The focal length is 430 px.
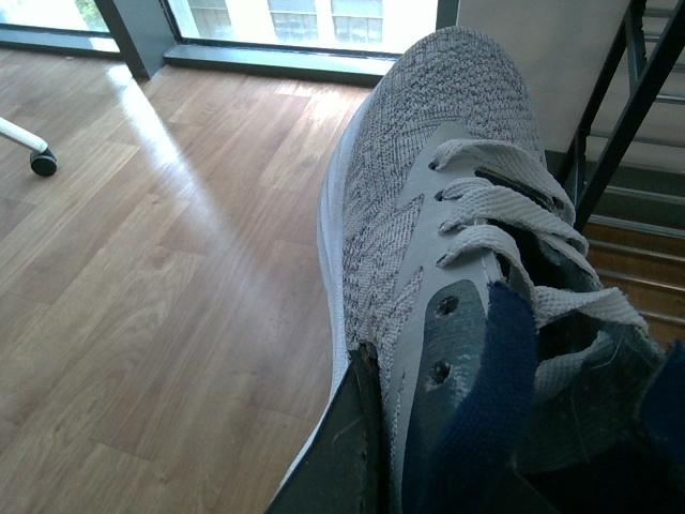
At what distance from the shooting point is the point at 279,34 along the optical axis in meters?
1.318

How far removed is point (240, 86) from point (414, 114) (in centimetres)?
125.9

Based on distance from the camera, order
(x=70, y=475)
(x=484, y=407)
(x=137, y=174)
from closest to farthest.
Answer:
(x=484, y=407) → (x=70, y=475) → (x=137, y=174)

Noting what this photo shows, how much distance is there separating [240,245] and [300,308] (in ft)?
0.645

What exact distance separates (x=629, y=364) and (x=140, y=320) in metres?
0.768

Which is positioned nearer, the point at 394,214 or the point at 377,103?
the point at 394,214

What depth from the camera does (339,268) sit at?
0.400ft

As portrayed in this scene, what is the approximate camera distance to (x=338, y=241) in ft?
0.432

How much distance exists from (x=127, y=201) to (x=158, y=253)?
201 millimetres

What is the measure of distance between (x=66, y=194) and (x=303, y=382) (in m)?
0.756

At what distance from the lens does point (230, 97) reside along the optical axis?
122.1 centimetres

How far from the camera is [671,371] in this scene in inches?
3.05

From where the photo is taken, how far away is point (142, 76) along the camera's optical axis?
1349mm

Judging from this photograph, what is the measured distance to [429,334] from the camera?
0.073 meters

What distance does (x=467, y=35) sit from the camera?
0.163 m

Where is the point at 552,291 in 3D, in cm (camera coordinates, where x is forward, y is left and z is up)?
(8.5, -4.2, -0.6)

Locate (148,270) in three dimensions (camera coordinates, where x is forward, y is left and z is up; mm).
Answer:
(805, 367, -14)

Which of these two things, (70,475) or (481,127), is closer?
(481,127)

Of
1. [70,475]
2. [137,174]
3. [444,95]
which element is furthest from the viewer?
[137,174]

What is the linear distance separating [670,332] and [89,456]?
86.4 centimetres

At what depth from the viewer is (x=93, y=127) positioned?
1179 millimetres

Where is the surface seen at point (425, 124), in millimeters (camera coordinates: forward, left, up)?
(136, -26, 44)

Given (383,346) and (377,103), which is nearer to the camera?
(383,346)
